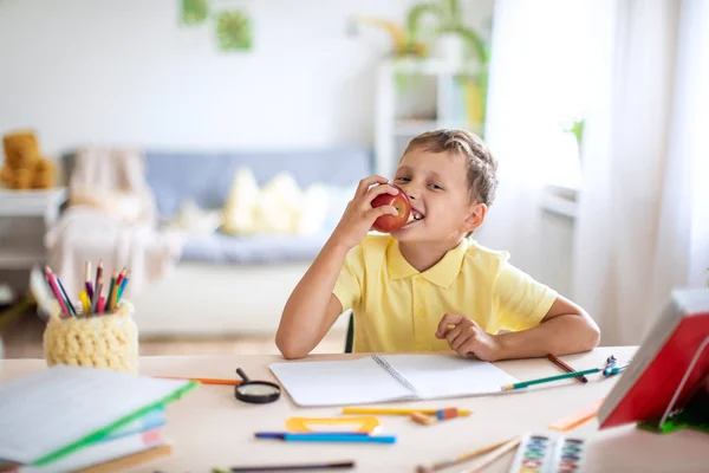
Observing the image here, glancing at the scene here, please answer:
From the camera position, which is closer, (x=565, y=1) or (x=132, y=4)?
(x=565, y=1)

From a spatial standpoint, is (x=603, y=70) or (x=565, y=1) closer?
(x=603, y=70)

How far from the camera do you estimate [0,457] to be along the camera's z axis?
78 centimetres

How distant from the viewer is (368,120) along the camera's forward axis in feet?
16.1

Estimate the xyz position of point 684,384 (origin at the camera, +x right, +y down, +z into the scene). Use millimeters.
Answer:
(432, 194, 979)

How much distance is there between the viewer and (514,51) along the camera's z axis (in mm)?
3463

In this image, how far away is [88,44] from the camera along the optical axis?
4684mm

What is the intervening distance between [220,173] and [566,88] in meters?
2.13

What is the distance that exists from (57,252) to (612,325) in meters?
2.69

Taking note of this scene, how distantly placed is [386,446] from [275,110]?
13.4 ft

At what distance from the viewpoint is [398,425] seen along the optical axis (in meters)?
0.99

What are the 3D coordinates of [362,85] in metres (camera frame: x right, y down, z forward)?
(0.05, -0.98, 4.87)

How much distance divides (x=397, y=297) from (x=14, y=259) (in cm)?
318

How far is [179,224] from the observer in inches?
168

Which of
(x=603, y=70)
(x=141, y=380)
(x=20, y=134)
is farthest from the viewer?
(x=20, y=134)

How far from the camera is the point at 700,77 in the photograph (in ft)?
7.27

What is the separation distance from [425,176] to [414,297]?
24 centimetres

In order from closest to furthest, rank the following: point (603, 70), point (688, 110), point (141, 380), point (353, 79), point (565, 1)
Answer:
point (141, 380), point (688, 110), point (603, 70), point (565, 1), point (353, 79)

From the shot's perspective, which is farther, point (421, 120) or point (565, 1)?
point (421, 120)

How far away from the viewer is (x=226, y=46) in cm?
475

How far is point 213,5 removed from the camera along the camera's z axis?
4.68m

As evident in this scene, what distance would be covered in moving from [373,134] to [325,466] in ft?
13.6

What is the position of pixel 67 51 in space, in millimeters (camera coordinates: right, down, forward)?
(-1788, -1154, 4672)
